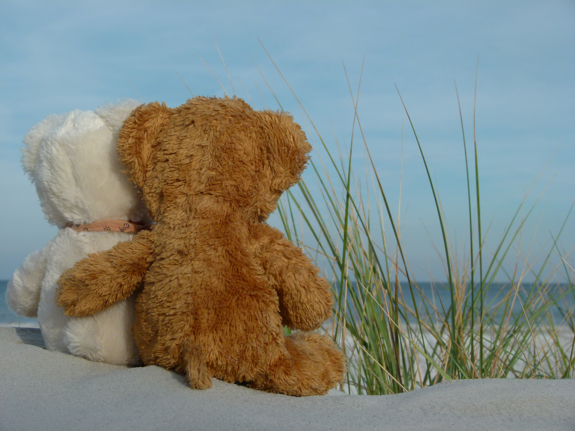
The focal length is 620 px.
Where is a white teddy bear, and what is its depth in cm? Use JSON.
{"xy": [82, 224], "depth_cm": 55.9}
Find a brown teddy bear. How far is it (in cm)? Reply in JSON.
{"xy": [215, 251], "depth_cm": 50.4}
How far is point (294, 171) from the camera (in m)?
0.53
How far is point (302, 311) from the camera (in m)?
0.51
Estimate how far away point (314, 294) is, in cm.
51.2
